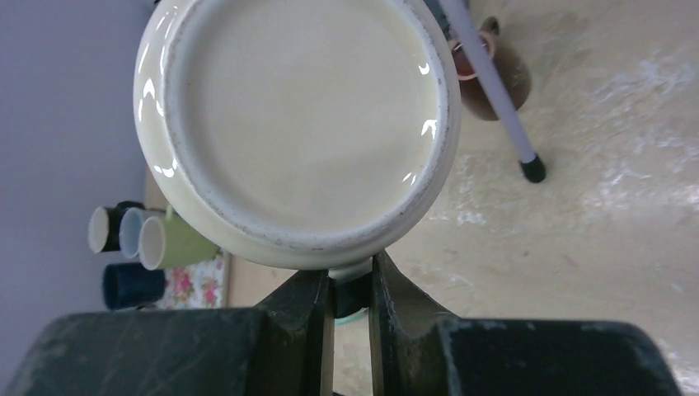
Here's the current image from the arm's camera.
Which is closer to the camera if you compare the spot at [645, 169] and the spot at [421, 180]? the spot at [421, 180]
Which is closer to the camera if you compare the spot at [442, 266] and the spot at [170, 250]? the spot at [442, 266]
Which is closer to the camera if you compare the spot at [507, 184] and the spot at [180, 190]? the spot at [180, 190]
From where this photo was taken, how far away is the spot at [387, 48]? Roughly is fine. 96 mm
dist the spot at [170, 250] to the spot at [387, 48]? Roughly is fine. 540 mm
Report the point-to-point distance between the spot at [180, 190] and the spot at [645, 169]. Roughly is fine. 343 mm
